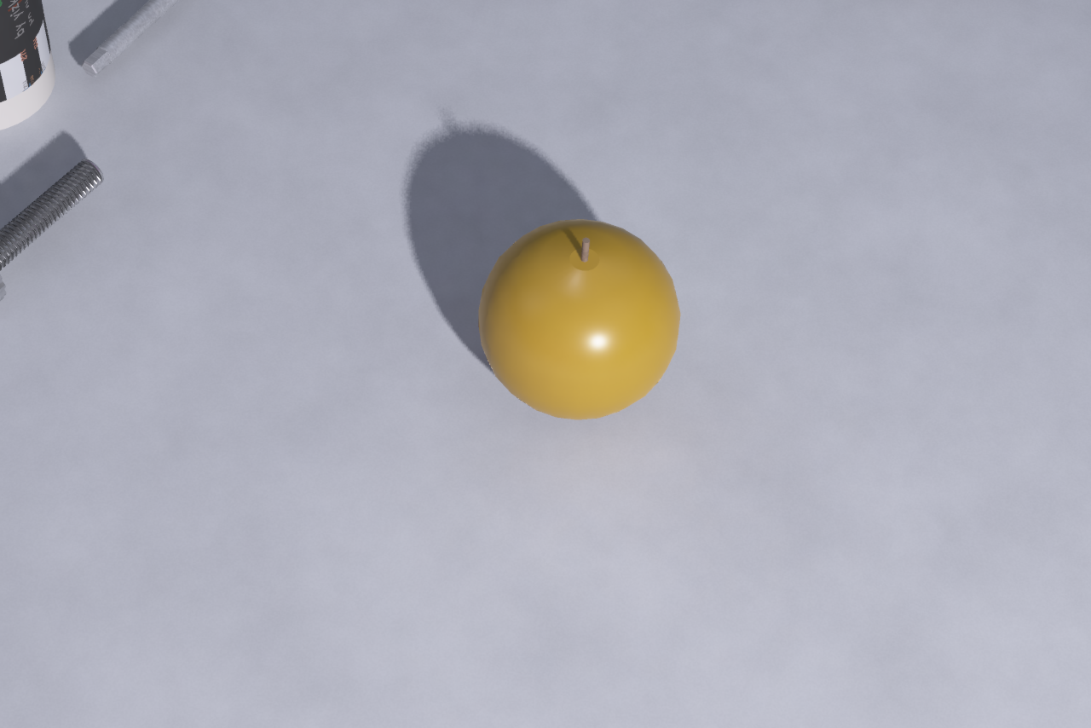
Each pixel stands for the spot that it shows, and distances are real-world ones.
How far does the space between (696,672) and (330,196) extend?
0.253 metres

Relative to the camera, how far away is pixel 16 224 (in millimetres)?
806

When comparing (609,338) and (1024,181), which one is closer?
(609,338)

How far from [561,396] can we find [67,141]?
0.249 m

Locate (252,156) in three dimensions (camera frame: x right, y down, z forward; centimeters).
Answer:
(-11.8, -8.4, 85.9)

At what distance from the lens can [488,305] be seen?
29.74 inches

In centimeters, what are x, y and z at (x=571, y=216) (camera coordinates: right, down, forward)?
(1.0, -5.9, 84.6)

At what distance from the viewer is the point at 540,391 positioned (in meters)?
0.750

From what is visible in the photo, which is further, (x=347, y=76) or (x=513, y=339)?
(x=347, y=76)

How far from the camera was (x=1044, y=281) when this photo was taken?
0.836 metres

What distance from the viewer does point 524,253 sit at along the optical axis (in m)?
0.752

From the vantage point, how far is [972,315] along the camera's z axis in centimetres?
82.4

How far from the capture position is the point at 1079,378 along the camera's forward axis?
80.7cm

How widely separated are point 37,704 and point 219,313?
0.174 metres

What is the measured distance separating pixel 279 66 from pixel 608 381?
23.7 cm

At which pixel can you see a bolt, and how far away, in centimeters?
(47, 211), 81.3 centimeters

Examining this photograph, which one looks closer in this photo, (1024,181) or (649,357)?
(649,357)

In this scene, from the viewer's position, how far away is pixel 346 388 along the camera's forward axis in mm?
790
